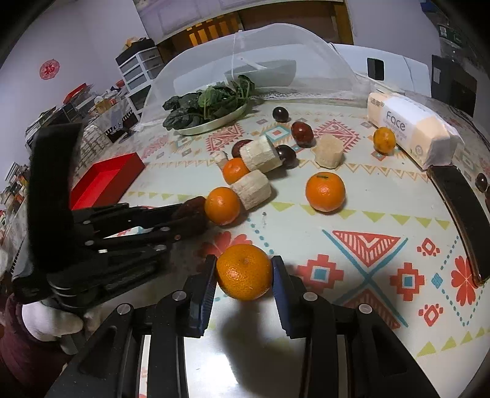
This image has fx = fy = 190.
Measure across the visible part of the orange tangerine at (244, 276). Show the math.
True size ≈ 3.6 cm
Edge pixels: (239, 243), (249, 301)
Size in pixels = √((249 − 239)² + (301 − 243)²) = 59 px
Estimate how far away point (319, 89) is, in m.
0.296
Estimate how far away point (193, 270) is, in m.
0.158
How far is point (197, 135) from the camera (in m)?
0.337
